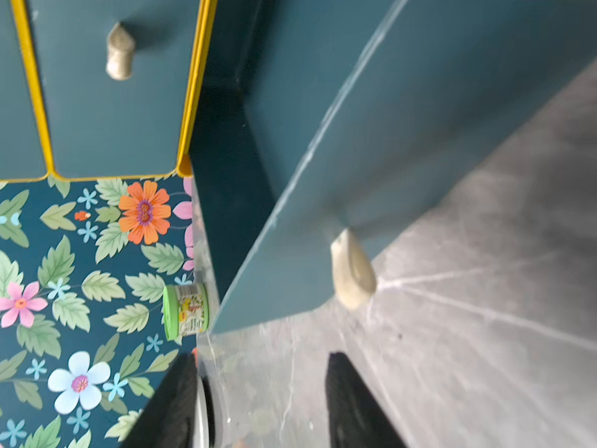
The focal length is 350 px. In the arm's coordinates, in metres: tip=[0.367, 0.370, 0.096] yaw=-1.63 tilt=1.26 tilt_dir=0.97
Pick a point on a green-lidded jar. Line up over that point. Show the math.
Green-lidded jar: pixel (185, 299)
Spot straight below the gripper: (468, 332)
Offset right in the picture ≈ -0.384 m
Offset up in the picture ≈ -0.089 m (measured parallel to the ground, though from here the point appears above the landing spot)
Picture right, in the arm's axes = (cos(yaw), sin(yaw)) = (cos(-1.63), sin(-1.63)) = (-0.059, -0.998)
Picture up, in the arm's axes = (-sin(yaw), cos(yaw)) = (0.998, -0.059)
Move = offset right × picture right + offset up × picture up = -0.384 × (-0.059, -0.998) + (-0.089) × (0.998, -0.059) = (-0.066, 0.388) m
Target = tip + move = (0.367, 0.370) + (-0.066, 0.388) = (0.301, 0.758) m
Distance to move = √((-0.066)² + 0.388²) = 0.394 m
Lined up to begin with (within 0.02 m)? 0.394 ≥ 0.02, so no
